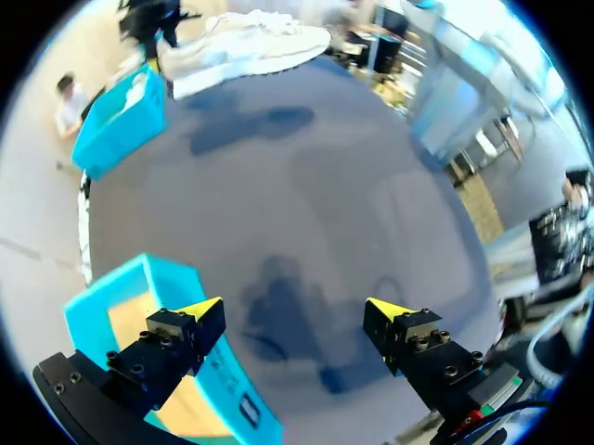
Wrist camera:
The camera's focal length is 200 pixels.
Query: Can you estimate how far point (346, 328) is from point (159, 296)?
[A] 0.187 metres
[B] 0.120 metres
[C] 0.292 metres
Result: [C] 0.292 metres
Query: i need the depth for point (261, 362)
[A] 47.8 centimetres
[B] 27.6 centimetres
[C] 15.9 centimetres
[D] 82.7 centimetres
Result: [B] 27.6 centimetres
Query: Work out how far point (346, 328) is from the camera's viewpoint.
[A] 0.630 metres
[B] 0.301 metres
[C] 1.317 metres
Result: [B] 0.301 metres
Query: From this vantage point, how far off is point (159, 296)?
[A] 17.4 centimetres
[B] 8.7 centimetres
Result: [A] 17.4 centimetres
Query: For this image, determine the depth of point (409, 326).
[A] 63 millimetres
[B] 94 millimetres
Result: [A] 63 millimetres
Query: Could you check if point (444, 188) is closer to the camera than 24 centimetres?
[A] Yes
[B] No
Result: [B] No
